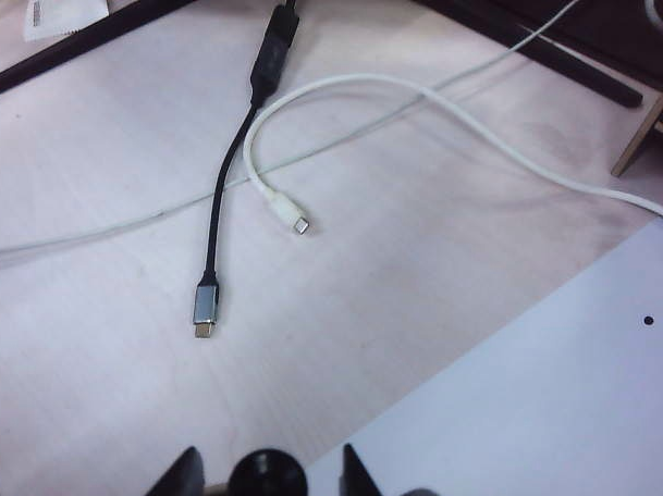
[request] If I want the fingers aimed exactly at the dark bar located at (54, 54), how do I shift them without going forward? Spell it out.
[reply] left twenty centimetres, up two centimetres
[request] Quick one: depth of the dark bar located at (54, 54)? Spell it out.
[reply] thirty-eight centimetres
